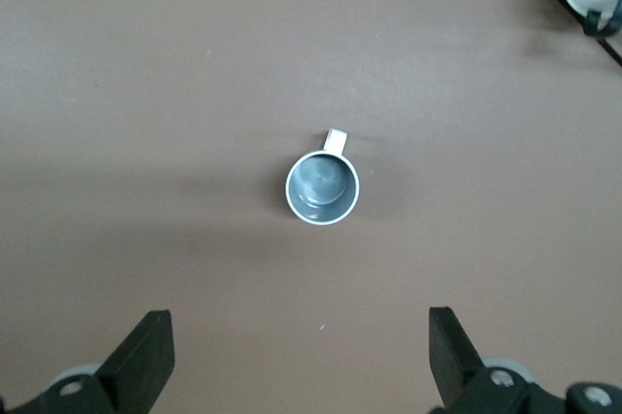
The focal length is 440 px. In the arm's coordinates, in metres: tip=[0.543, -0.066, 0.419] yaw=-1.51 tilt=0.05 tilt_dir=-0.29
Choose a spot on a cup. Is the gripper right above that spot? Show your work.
Cup: pixel (322, 182)
Going straight down, the gripper lands at: (314, 182)
Offset right in the picture ≈ 0.010 m
Offset up in the picture ≈ -0.001 m
Picture right, in the arm's axes = (cos(yaw), sin(yaw)) = (cos(-1.51), sin(-1.51)) = (0.061, -0.998)
Picture up, in the arm's axes = (-sin(yaw), cos(yaw)) = (0.998, 0.061)
Move = offset right × picture right + offset up × picture up = 0.010 × (0.061, -0.998) + (-0.001) × (0.998, 0.061) = (0.000, -0.010) m
Goal = tip + move = (0.543, -0.066) + (0.000, -0.010) = (0.543, -0.076) m
Length of the move = √(0.000² + (-0.010)²) = 0.010 m
Lined up (within 0.02 m)? 0.010 < 0.02, so yes
